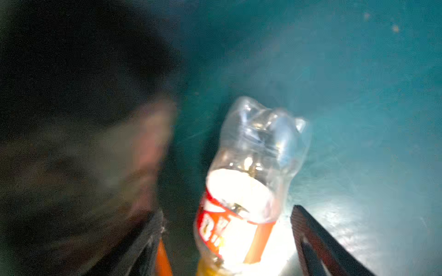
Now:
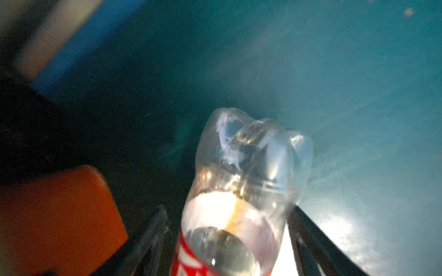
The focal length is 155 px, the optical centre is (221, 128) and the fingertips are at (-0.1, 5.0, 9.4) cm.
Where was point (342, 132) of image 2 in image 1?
[338, 123]
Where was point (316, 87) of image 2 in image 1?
[317, 86]
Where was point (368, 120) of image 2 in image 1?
[359, 114]
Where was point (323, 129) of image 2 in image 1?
[322, 120]
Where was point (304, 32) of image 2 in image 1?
[310, 41]
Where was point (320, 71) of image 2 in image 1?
[321, 73]
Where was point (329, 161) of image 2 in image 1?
[326, 148]
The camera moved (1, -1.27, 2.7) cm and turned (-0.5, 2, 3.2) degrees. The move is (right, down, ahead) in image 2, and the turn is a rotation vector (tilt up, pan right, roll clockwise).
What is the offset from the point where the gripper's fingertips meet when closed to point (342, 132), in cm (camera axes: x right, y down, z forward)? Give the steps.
Match in image 1: (338, 123)
Lens distortion: small
With the camera's turn undone = (338, 123) rotated by (0.5, -2, -3.2) degrees = (329, 116)
Disparity in y = 116 - 132 = -16 px
Pixels from centre = 116 - 128 = -12 px
Depth = (focal length × move down - pixels from centre × move ahead) / disparity = (155 × (-1.27) - (-12) × 2.7) / (-16) = (-196.85 - (-32.4)) / (-16) = -164.45 / (-16) = 10.3 cm
Right of the camera = (x - centre x) × depth / focal length = (342 - 221) × 10.3 / 155 = 8.0 cm
Down from the camera = (y - centre y) × depth / focal length = (132 - 128) × 10.3 / 155 = 0.3 cm
Offset = (right, down, depth) - fingertips = (8.0, 0.3, 10.3) - (-0.1, 5.0, 9.4) = (8.1, -4.7, 0.9) cm
Would the fingertips close on that exact spot? no
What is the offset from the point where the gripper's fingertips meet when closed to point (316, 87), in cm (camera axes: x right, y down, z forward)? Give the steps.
Match in image 1: (317, 86)
Lens distortion: small
With the camera's turn undone = (317, 86) rotated by (0.5, -2, -3.2) degrees = (307, 80)
Disparity in x = 307 - 316 = -9 px, too small to triangulate
Depth by eye ≈ 11.0 cm
Right of the camera ≈ 6.7 cm
Down from the camera ≈ -2.7 cm
Offset = (right, down, depth) - fingertips = (6.7, -2.7, 11.0) - (-0.1, 5.0, 9.4) = (6.8, -7.7, 1.6) cm
Would the fingertips close on that exact spot? no
